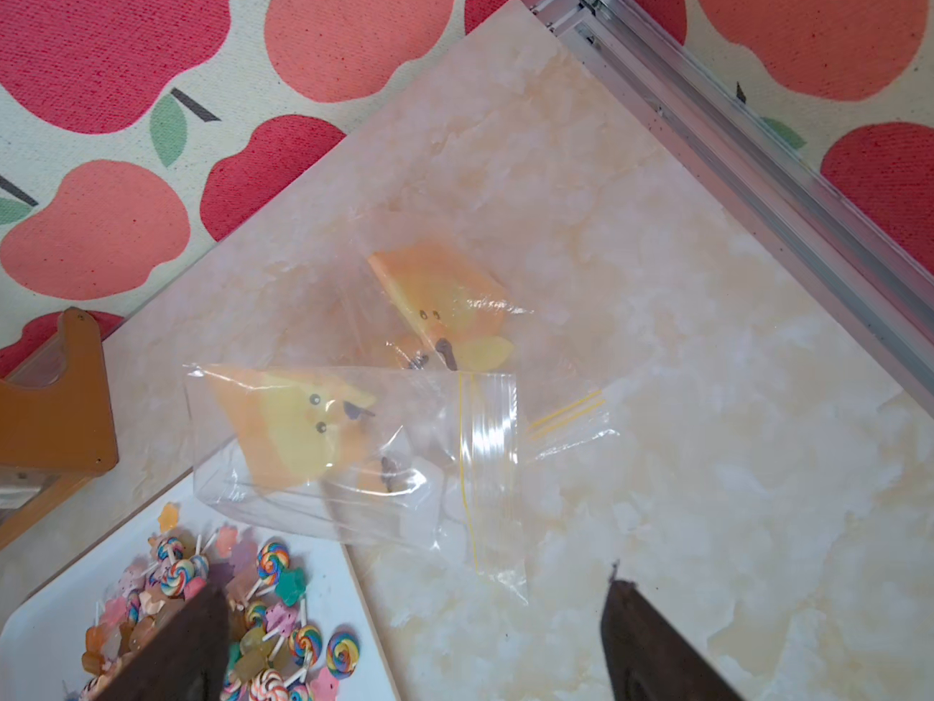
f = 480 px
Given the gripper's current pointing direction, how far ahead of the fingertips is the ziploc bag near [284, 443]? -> 7.3 in.
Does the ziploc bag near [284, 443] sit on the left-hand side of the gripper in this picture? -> Yes.
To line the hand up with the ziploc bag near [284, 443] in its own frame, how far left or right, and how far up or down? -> Left by 3.2 in, down by 4.2 in.
